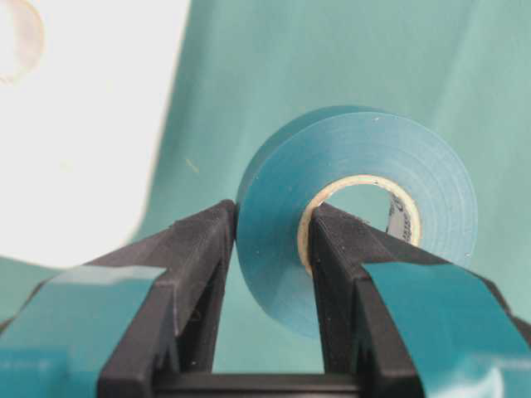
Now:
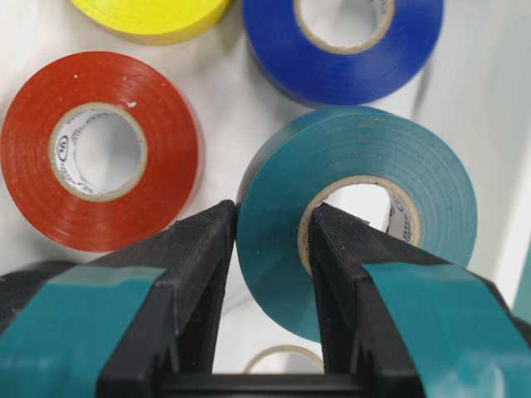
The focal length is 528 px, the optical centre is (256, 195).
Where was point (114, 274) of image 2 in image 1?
on the gripper
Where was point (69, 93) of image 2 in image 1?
out of view
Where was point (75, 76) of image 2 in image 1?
out of view
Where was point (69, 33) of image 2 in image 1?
out of view
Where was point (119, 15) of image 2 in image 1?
out of view
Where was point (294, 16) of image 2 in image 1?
out of view
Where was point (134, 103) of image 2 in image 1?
out of view
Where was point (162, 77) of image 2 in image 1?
out of view
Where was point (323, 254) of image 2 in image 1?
on the gripper
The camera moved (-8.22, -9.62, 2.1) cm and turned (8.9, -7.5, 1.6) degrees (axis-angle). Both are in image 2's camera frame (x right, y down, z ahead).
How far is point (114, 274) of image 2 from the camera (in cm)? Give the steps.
In image 1: it moves with the camera, so can't triangulate
Estimated depth ~ 9.3 cm
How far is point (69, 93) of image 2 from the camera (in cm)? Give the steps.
In image 1: out of view, so can't triangulate
Estimated depth ~ 18.5 cm
